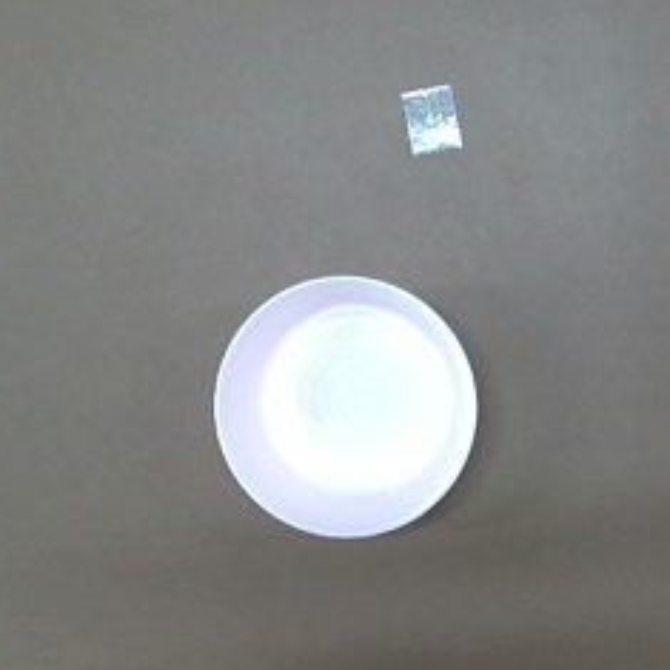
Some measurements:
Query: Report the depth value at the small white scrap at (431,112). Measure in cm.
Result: 53 cm
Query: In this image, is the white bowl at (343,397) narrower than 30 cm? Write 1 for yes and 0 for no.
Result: 1
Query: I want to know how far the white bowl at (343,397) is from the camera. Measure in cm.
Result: 54 cm
